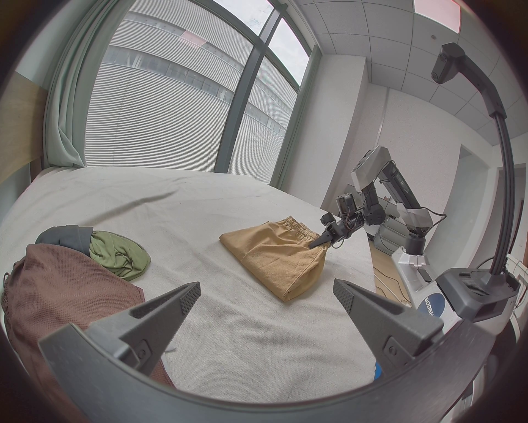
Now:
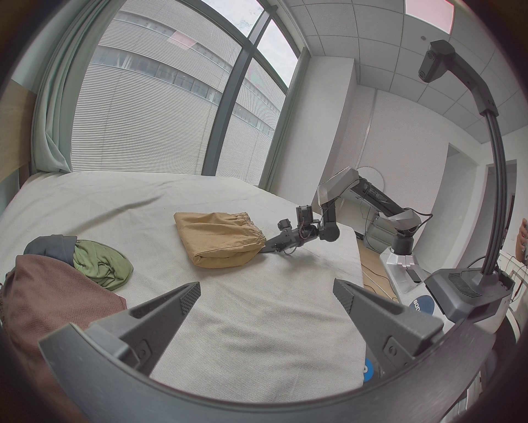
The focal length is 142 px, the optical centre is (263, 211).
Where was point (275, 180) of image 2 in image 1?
[286, 179]
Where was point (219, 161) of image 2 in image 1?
[232, 159]
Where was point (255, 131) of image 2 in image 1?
[266, 129]
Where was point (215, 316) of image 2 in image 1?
[233, 307]
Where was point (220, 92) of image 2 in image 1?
[231, 90]
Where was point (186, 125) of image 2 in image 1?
[199, 122]
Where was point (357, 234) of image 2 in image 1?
[368, 235]
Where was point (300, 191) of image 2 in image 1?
[312, 189]
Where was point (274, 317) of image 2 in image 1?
[290, 310]
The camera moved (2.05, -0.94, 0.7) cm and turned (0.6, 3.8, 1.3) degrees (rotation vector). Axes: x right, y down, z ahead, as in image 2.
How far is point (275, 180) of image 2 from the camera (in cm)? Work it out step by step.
In image 1: (286, 179)
Lens distortion: small
With the camera's turn undone = (286, 179) rotated by (-0.6, -3.8, -1.3) degrees = (276, 180)
Parallax in x = 276 - 275 = 1 px, too small to triangulate
Depth ≈ 231.8 cm
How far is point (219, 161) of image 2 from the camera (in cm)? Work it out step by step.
In image 1: (232, 159)
Lens distortion: small
With the camera's turn undone = (232, 159) rotated by (-0.6, -3.8, -1.3) degrees = (221, 161)
Parallax in x = 221 - 219 = 2 px, too small to triangulate
Depth ≈ 154.9 cm
